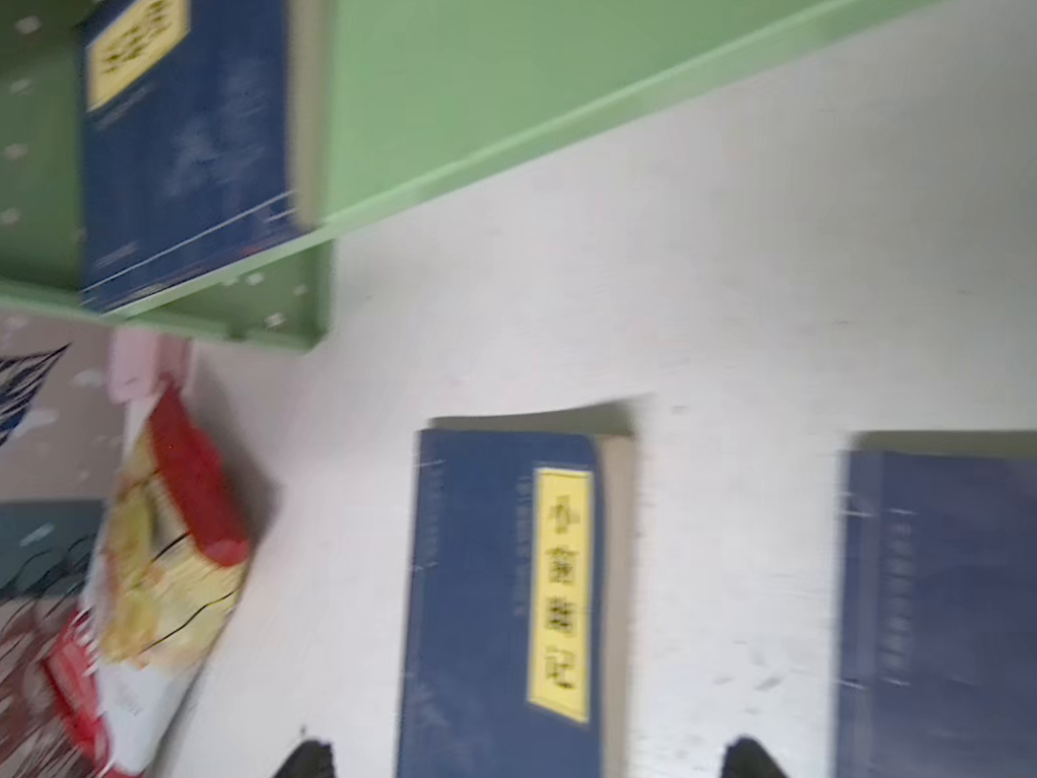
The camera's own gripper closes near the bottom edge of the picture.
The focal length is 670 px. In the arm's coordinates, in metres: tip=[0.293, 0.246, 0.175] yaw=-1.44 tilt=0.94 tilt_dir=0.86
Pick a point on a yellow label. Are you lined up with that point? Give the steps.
Yellow label: pixel (562, 487)
Spot straight below the gripper: (854, 635)
Offset right in the image ~ -0.103 m
Offset up in the image ~ 0.046 m
Image right, in the arm's axes = (cos(yaw), sin(yaw)) = (cos(-1.44), sin(-1.44)) = (0.130, -0.991)
Image up, in the arm's axes = (-sin(yaw), cos(yaw)) = (0.991, 0.130)
Move = offset right * image right + offset up * image up = -0.103 * (0.130, -0.991) + 0.046 * (0.991, 0.130) = (0.032, 0.108) m
New position = tip + move = (0.293, 0.246) + (0.032, 0.108) = (0.325, 0.354) m
Distance to move = sqrt(0.032**2 + 0.108**2) = 0.113 m
Lined up (within 0.02 m)? 0.113 >= 0.02, so no
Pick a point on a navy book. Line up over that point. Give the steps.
Navy book: pixel (509, 758)
Spot straight below the gripper: (854, 635)
Offset right in the image ~ -0.139 m
Offset up in the image ~ -0.059 m
Image right, in the arm's axes = (cos(yaw), sin(yaw)) = (cos(-1.44), sin(-1.44)) = (0.130, -0.991)
Image up, in the arm's axes = (-sin(yaw), cos(yaw)) = (0.991, 0.130)
Move = offset right * image right + offset up * image up = -0.139 * (0.130, -0.991) + (-0.059) * (0.991, 0.130) = (-0.077, 0.130) m
New position = tip + move = (0.293, 0.246) + (-0.077, 0.130) = (0.216, 0.376) m
Distance to move = sqrt((-0.077)**2 + 0.130**2) = 0.151 m
Lined up already (within 0.02 m)? 0.151 >= 0.02, so no
